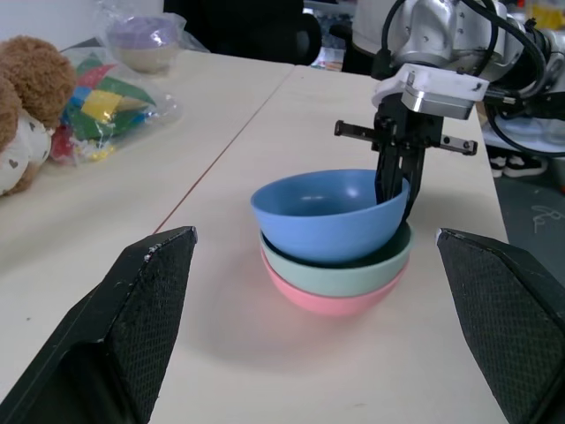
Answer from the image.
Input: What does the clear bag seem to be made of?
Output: It seems to be made of thin, see-through plastic.
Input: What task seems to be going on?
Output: Stacking or unstacking bowls.
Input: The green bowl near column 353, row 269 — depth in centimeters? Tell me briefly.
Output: About 23.5 centimetres.
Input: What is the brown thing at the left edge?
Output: It looks like a fluffy brown stuffed toy.
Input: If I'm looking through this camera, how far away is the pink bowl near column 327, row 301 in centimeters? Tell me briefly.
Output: Roughly 25.1 centimetres.
